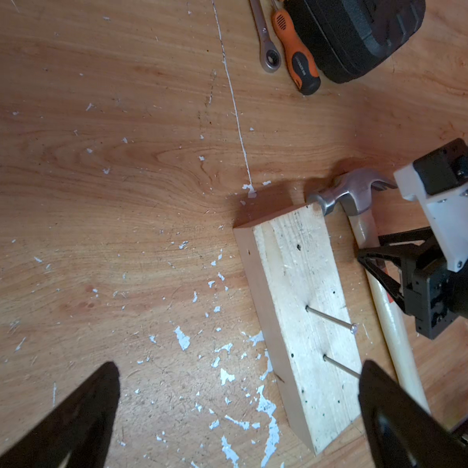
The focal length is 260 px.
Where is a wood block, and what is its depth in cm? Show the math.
Pixel: (285, 242)
Edge pixels: (275, 213), (338, 434)
Size in pixels = √((338 - 275)² + (434 - 213)²) = 230 px
True size ≈ 20.2 cm
Distance from the camera = focal length × true size / size in pixels = 260 × 20.2 / 230 = 22.8 cm
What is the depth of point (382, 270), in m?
0.299
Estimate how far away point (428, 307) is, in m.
0.231
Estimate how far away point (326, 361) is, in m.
0.243
